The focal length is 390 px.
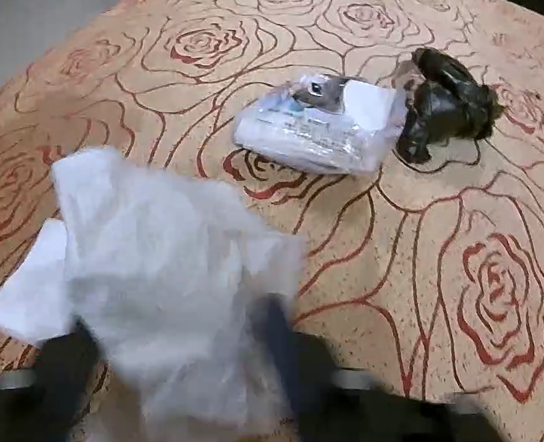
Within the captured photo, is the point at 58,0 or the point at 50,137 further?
the point at 58,0

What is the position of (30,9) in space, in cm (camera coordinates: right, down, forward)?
(-116.9, -110.1, 149.9)

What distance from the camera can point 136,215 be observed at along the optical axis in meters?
0.11

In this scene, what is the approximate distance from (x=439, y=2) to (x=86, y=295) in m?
0.49

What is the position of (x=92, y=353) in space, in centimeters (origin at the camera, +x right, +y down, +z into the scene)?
(-4.3, 3.3, 8.5)

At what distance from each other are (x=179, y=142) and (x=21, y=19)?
1881 millimetres

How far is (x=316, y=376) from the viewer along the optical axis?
0.08 metres

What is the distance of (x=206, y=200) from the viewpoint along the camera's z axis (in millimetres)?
123

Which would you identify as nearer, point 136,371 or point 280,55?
point 136,371

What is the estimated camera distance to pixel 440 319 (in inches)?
5.92

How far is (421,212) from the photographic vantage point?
186mm

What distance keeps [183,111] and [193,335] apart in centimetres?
16.4

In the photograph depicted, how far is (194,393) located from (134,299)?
0.103ft

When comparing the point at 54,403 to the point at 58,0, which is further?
the point at 58,0

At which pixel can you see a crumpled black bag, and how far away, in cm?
(440, 106), 19.3 cm

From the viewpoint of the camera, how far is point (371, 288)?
15.9cm

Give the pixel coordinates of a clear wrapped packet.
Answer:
(319, 124)

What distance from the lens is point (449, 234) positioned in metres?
0.18

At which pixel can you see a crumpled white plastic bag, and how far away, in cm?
(162, 275), 10.1 cm

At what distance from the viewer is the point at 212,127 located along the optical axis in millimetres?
220

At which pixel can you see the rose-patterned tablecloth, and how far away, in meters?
(504, 302), 0.155 meters
